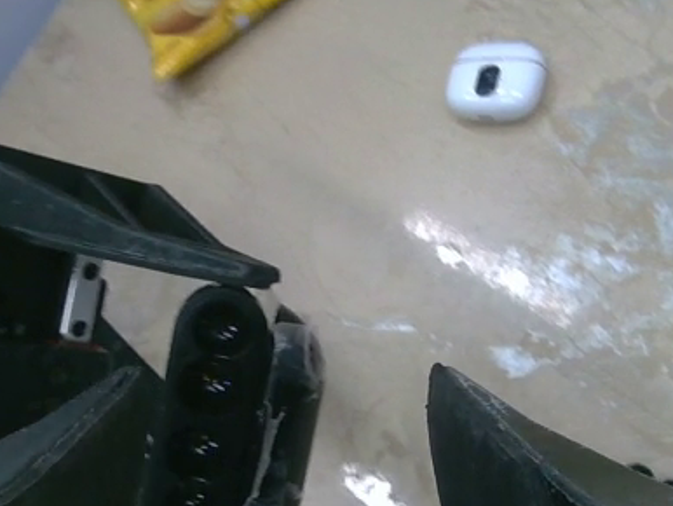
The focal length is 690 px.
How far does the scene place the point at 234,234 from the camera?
1.526 ft

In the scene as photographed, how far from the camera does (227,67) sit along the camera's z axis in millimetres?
521

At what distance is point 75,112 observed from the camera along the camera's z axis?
585 mm

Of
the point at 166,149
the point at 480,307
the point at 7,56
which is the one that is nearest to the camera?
the point at 480,307

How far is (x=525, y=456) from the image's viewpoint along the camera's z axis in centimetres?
9.3

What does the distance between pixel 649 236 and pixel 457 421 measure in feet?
0.878

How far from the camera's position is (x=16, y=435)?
98 mm

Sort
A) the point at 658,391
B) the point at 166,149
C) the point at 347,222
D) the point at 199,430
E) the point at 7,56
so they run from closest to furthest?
the point at 199,430 → the point at 658,391 → the point at 347,222 → the point at 166,149 → the point at 7,56

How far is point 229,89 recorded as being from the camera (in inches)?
20.16

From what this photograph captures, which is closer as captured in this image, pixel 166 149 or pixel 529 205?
pixel 529 205

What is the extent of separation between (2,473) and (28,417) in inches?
5.50

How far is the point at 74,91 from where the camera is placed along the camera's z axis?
595mm

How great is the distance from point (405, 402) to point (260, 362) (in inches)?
8.91

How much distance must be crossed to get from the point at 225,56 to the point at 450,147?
0.206 metres

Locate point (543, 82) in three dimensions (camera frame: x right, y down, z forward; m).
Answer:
(0.113, -0.093, 0.392)

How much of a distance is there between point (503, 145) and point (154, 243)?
0.917 ft

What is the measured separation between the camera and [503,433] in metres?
0.102

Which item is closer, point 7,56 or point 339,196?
point 339,196

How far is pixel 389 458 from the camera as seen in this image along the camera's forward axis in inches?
14.48

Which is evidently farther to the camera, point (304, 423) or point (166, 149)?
point (166, 149)

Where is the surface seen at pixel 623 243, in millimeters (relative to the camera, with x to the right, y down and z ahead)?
(144, -4, 356)

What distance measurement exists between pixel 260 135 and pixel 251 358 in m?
0.341

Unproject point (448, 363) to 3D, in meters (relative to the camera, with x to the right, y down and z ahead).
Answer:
(0.060, 0.060, 0.371)
